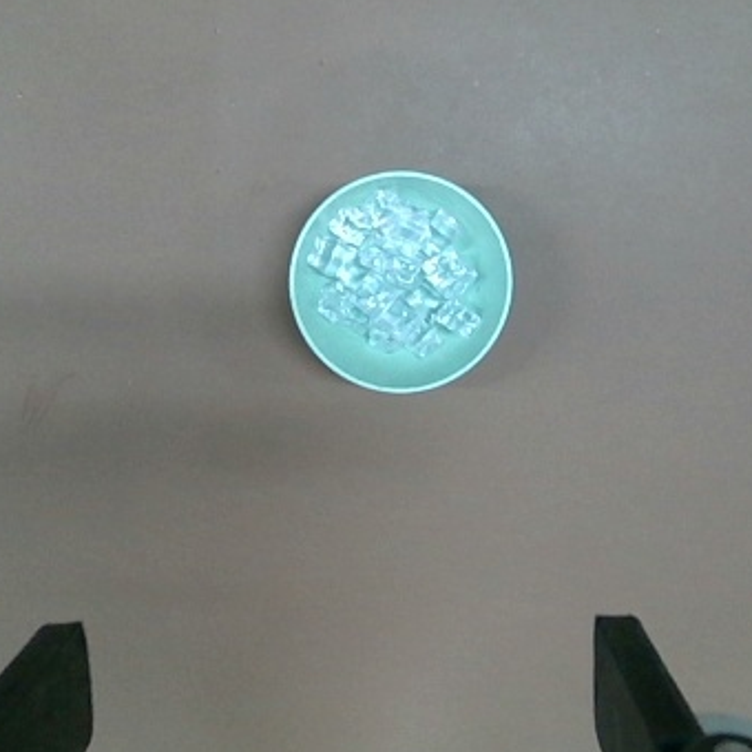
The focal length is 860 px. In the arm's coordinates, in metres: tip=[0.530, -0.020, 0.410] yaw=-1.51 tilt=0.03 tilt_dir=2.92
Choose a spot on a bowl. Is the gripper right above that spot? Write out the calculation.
Bowl: pixel (385, 372)
Where the gripper would land: (380, 329)
Error right in the image ~ 0.003 m
Error up in the image ~ -0.026 m
Image right, in the arm's axes = (cos(yaw), sin(yaw)) = (cos(-1.51), sin(-1.51)) = (0.061, -0.998)
Image up, in the arm's axes = (-sin(yaw), cos(yaw)) = (0.998, 0.061)
Move = error right * image right + error up * image up = 0.003 * (0.061, -0.998) + (-0.026) * (0.998, 0.061) = (-0.026, -0.005) m
Target = tip + move = (0.530, -0.020) + (-0.026, -0.005) = (0.504, -0.025) m
Length of the move = sqrt((-0.026)**2 + (-0.005)**2) = 0.026 m
Lined up (within 0.02 m)? 0.026 >= 0.02, so no
